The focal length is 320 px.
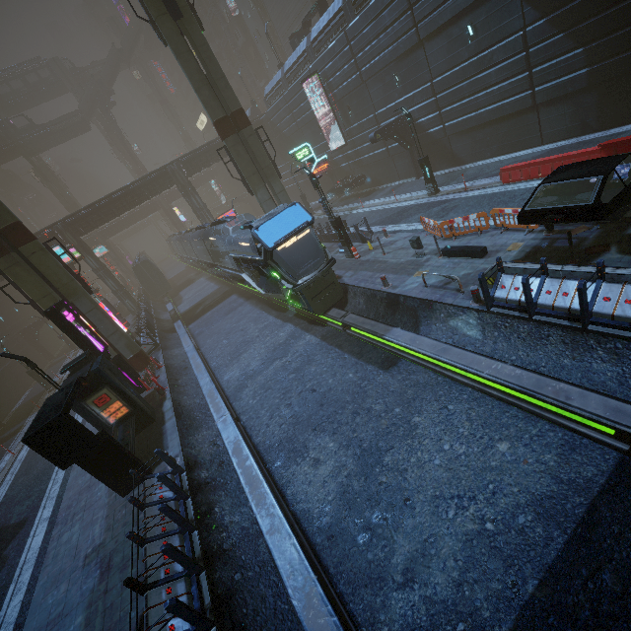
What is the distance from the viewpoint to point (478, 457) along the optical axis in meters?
7.36

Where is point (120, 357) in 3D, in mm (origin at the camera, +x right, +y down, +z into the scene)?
(-10695, 2301, 17328)

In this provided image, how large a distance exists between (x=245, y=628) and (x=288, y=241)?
1208 centimetres

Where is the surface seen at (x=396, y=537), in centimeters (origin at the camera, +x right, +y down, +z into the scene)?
(176, 482, 684)

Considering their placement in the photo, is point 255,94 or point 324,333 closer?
point 324,333

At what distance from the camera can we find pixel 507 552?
5.80 metres

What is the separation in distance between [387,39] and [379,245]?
15.5m

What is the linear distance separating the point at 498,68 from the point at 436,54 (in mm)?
4387

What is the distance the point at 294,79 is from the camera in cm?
3212

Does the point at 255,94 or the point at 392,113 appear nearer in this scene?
the point at 392,113

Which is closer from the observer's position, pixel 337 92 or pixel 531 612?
pixel 531 612

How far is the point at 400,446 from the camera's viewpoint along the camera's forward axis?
856cm

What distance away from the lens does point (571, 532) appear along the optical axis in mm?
5605

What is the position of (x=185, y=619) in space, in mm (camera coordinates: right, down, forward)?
(-2353, 5521, 5727)

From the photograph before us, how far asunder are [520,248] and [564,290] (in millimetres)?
3962

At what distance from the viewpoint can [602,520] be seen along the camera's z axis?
5.55m

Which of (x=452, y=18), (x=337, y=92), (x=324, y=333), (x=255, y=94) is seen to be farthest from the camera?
(x=255, y=94)

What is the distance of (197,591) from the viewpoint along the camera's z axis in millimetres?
6648

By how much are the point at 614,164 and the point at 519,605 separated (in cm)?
1017

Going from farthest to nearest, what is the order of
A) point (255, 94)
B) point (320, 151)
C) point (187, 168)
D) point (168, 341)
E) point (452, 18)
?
point (255, 94)
point (187, 168)
point (320, 151)
point (168, 341)
point (452, 18)

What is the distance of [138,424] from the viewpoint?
13.7 meters

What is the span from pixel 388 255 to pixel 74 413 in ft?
70.6

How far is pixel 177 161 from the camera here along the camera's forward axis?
3794 centimetres
